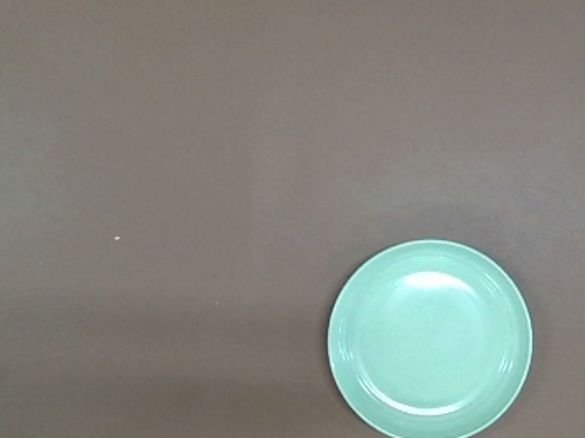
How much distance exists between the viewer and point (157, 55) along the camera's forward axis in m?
0.67

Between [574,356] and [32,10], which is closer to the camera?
[574,356]

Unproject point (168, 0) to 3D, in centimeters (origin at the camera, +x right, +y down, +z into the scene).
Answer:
(-12.2, -22.0, 67.4)

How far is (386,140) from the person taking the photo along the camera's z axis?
639 mm

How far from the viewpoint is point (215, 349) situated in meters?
0.65

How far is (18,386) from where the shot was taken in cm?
67.1

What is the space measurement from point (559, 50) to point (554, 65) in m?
0.02

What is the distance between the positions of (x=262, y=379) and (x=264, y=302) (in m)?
0.08

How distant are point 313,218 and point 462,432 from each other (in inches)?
10.05

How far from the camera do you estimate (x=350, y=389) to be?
61.3 centimetres

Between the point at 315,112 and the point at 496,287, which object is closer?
the point at 496,287

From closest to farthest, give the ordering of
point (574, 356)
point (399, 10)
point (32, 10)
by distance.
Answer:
point (574, 356) → point (399, 10) → point (32, 10)

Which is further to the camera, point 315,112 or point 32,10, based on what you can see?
point 32,10

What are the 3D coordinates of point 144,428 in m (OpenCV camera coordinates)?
(-0.146, 0.211, 0.654)

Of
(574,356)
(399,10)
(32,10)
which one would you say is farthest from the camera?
(32,10)

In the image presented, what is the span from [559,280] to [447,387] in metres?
0.16

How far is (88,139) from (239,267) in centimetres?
20.1

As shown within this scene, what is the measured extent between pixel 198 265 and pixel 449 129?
0.940ft

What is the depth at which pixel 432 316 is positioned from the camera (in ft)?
2.03

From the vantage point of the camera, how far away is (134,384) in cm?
65.7

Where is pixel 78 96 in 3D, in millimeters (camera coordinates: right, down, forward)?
(-213, -123, 680)

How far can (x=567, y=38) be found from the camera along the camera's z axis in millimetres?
621

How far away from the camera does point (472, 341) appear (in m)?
0.61
